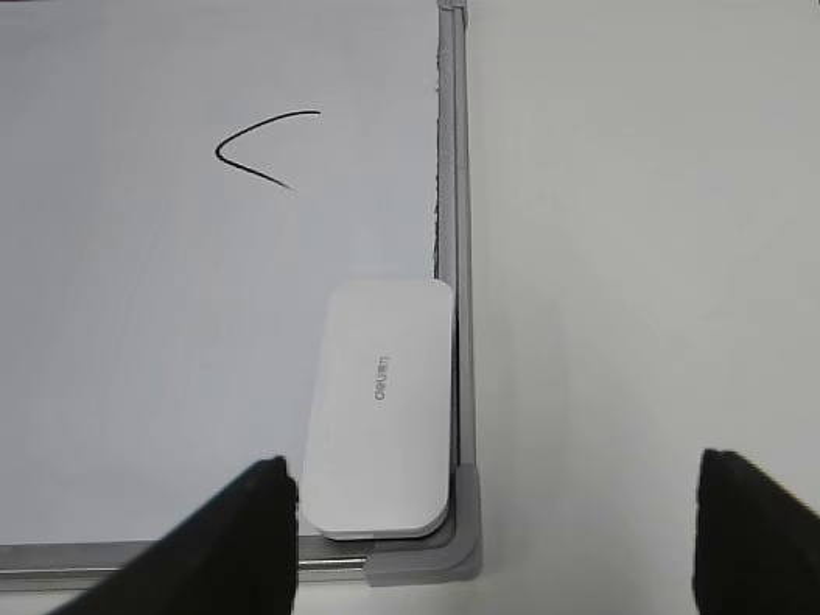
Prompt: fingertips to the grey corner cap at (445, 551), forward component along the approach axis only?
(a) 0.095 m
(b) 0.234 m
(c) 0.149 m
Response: c

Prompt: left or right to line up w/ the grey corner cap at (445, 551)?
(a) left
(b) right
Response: a

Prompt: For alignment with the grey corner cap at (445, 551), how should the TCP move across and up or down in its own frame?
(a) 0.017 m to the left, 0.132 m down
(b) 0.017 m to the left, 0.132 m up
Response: a

